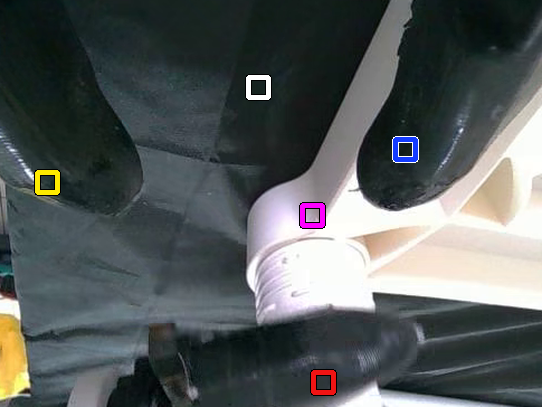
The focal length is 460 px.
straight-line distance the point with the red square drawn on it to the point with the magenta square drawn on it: 101 millimeters.
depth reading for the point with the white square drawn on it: 201 millimeters.
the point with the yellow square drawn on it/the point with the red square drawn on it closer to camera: The point with the yellow square drawn on it.
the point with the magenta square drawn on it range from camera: 221 millimeters.
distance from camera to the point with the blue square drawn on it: 77 millimeters.
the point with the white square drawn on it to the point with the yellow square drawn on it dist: 137 millimeters.
